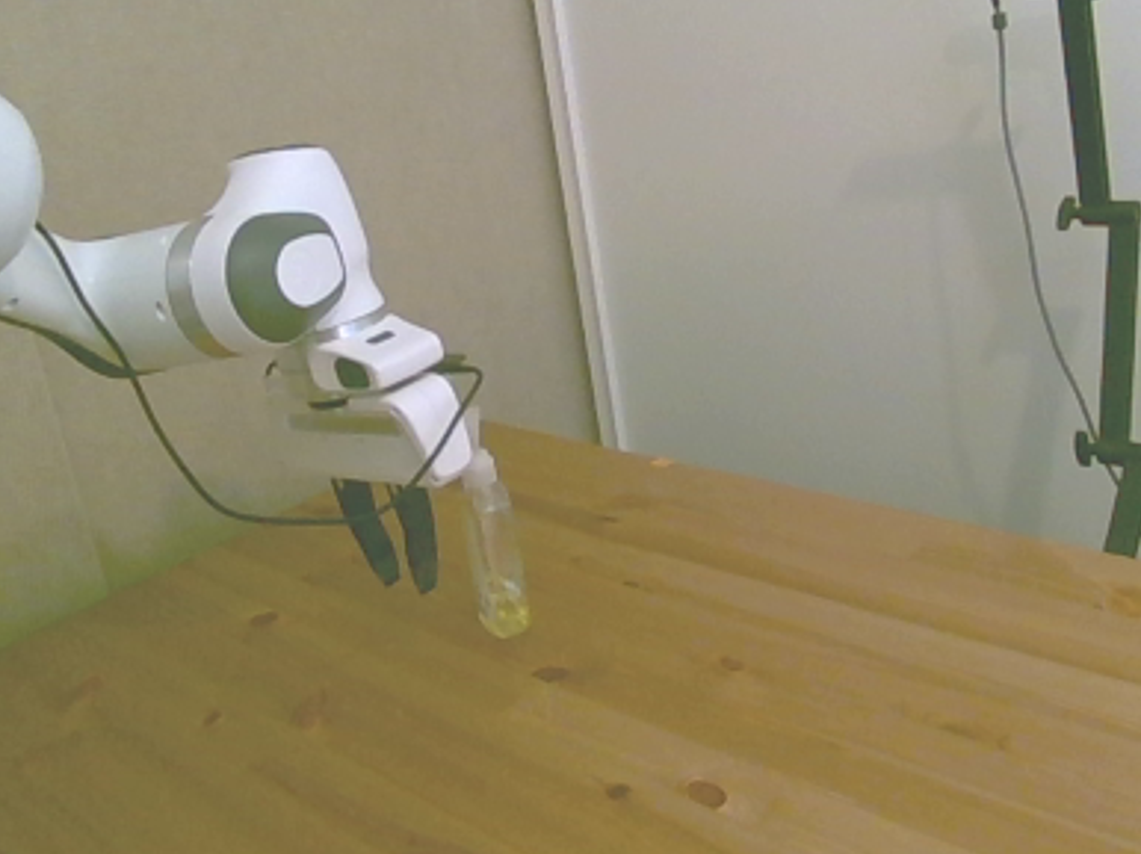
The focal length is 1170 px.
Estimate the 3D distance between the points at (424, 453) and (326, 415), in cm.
11.4
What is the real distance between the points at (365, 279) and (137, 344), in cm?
16.2
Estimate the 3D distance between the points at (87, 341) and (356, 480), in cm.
23.5
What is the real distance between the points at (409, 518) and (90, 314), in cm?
26.6
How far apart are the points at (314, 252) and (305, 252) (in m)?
0.008
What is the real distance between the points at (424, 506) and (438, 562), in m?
0.052
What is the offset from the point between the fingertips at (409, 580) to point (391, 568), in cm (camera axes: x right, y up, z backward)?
-1.8, 0.5, -1.6
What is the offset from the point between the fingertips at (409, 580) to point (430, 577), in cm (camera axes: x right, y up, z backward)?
2.1, 0.9, 2.5
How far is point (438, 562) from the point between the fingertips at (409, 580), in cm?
3.8
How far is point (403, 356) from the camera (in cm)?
81.5
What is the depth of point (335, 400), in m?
0.852
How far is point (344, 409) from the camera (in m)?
0.863
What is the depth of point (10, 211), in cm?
56.0
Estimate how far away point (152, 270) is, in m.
0.743
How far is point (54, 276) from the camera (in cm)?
72.7
